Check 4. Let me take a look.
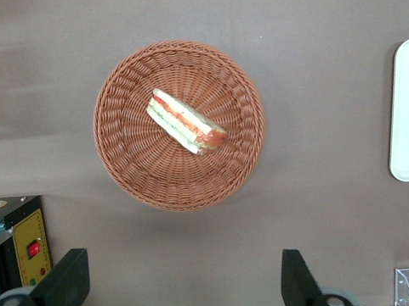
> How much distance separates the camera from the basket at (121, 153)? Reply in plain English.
Along the camera's viewing axis, the basket at (121, 153) is 0.602 m out.
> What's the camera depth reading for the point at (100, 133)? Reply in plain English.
The point at (100, 133) is at a depth of 0.565 m.
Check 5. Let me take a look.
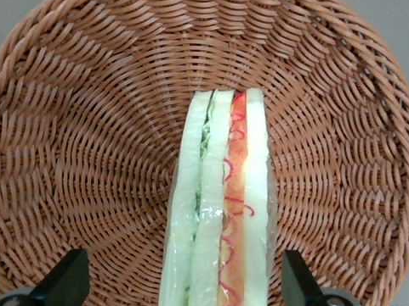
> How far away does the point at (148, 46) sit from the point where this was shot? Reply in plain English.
From the lens, the point at (148, 46) is about 0.231 m away.
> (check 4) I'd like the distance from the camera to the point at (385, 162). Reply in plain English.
From where the picture was taken, the point at (385, 162) is about 0.622 m away.
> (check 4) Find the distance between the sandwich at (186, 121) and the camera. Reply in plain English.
As far as I can tell, the sandwich at (186, 121) is 0.510 m from the camera.
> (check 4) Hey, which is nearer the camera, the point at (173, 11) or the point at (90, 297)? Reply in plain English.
Depth-wise, of the point at (173, 11) and the point at (90, 297), the nearer is the point at (173, 11).
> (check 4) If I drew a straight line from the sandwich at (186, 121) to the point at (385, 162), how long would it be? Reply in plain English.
The sandwich at (186, 121) and the point at (385, 162) are 0.397 m apart.
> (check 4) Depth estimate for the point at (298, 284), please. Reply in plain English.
Measured from the camera, the point at (298, 284) is 0.117 m away.
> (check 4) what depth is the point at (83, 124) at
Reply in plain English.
As far as I can tell, the point at (83, 124) is 0.617 m from the camera.
